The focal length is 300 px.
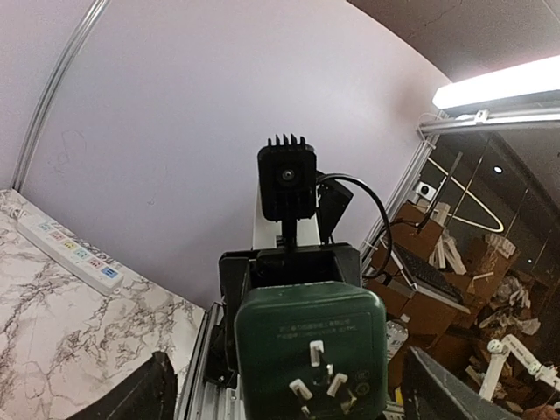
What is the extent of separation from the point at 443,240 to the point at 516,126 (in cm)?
215.0

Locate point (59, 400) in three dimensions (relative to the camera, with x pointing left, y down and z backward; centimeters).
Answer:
(31.4, 25.6, -27.2)

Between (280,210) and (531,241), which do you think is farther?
(531,241)

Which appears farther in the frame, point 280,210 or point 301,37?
point 301,37

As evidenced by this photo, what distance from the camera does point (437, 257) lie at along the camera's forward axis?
2304 mm

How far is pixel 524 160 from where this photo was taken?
2.64m

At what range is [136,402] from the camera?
64mm

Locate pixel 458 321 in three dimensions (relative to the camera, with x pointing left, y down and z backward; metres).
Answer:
(-1.710, 1.045, -2.468)

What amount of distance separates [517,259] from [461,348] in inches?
53.03

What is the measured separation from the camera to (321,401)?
9.5 cm

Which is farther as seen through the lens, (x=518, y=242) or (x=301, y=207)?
(x=518, y=242)

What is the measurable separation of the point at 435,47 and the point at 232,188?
8.311 feet

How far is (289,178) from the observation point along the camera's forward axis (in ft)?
0.60

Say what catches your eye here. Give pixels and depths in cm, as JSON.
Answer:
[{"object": "white power strip", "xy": [74, 252], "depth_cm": 55.7}]

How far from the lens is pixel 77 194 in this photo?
0.70 m

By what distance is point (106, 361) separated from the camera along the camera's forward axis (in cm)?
39.5

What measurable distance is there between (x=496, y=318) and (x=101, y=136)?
11.729 ft

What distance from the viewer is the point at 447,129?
639mm
